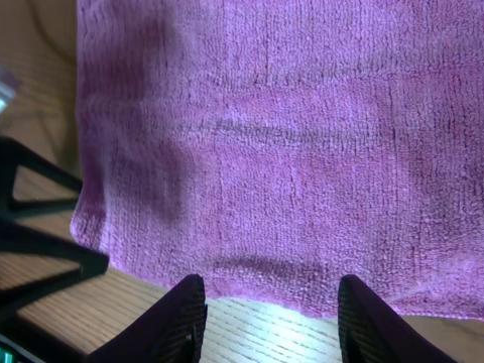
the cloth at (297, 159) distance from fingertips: 129 mm
